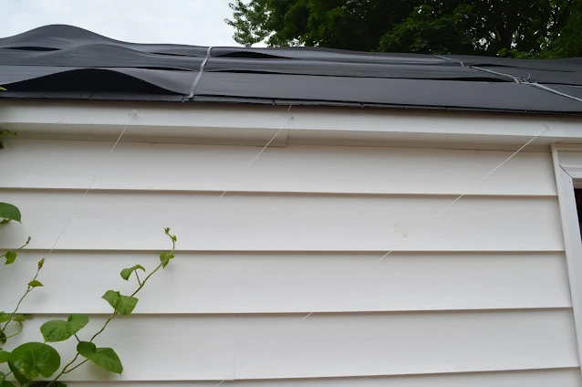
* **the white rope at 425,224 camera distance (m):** 1.35
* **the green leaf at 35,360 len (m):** 0.13
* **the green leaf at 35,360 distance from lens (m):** 1.10
